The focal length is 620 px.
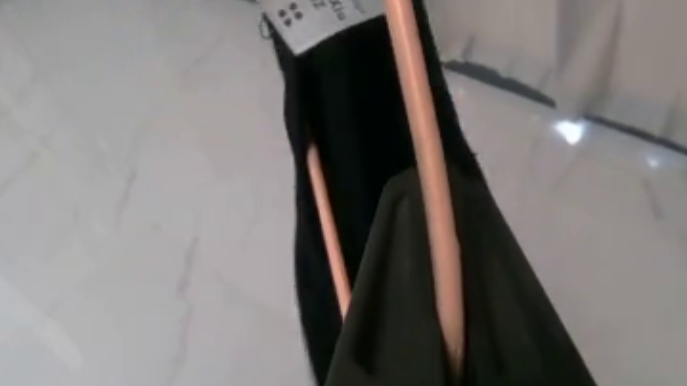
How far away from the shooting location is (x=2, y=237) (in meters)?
1.746

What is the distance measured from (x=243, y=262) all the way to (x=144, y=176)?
493 mm

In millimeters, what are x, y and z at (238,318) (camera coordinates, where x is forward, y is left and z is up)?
(1421, 237, -285)

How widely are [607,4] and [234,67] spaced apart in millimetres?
1212

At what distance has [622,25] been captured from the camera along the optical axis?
140.2cm

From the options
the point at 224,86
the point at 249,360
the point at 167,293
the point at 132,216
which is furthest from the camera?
the point at 224,86

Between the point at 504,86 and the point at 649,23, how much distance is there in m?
0.467

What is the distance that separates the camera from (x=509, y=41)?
65.55 inches

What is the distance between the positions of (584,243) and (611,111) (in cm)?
39.4

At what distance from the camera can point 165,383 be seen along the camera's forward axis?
4.389ft

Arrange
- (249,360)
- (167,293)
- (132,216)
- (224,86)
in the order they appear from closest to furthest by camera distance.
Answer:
(249,360), (167,293), (132,216), (224,86)

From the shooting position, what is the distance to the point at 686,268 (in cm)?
126.7

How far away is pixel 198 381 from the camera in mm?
1329

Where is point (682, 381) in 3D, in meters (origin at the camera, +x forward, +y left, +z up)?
(1.113, -0.632, -0.352)

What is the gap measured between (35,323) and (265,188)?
25.31 inches

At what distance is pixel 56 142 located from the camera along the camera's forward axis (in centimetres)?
202.1

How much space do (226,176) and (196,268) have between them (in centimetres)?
31.4

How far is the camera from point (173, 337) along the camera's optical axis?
1.419m

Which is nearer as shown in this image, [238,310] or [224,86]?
[238,310]

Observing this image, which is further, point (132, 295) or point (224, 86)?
point (224, 86)

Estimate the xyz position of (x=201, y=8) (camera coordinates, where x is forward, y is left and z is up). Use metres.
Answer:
(2.437, 0.544, 0.712)

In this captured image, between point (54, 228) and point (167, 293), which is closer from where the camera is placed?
point (167, 293)

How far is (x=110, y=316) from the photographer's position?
1493 mm
